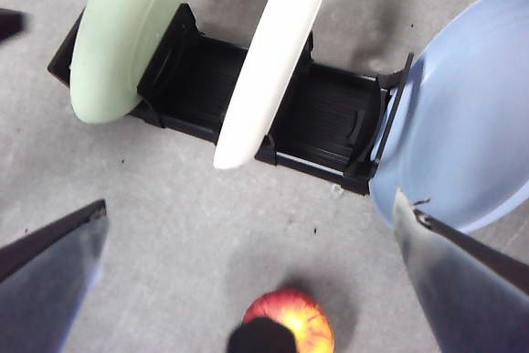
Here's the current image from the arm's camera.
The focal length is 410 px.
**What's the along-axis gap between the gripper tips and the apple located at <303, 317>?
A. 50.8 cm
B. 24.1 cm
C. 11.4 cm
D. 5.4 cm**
C.

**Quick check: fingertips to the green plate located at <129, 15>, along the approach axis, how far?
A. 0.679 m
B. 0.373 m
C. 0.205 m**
C.

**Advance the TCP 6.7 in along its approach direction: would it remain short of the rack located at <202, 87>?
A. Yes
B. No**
A.

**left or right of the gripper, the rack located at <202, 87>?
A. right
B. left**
B.

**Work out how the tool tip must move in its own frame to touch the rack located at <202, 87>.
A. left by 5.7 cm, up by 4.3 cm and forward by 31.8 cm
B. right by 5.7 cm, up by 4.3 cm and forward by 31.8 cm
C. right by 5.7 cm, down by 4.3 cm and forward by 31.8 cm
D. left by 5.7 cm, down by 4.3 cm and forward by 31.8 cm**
D.

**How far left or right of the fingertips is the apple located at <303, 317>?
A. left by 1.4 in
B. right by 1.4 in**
B.

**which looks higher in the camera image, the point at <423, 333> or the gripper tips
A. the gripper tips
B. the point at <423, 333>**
A.

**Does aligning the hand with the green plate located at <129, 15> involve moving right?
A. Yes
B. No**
B.

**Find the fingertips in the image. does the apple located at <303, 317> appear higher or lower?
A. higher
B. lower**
B.

